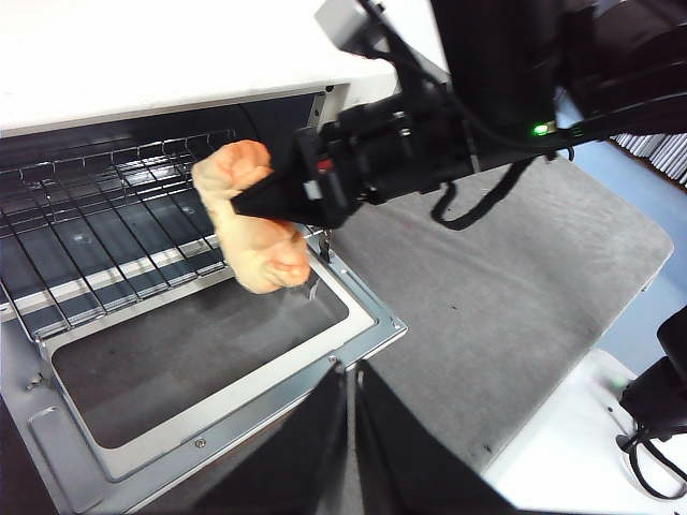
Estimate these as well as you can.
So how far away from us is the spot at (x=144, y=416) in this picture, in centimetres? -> around 36.7cm
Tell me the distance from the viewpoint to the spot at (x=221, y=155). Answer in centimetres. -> around 32.2cm
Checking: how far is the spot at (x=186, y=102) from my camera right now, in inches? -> around 12.0in
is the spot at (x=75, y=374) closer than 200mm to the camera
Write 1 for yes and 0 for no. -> 0
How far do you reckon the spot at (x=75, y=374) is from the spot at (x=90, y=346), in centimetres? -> around 2.7cm
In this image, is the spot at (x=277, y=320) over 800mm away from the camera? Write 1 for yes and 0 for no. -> 0
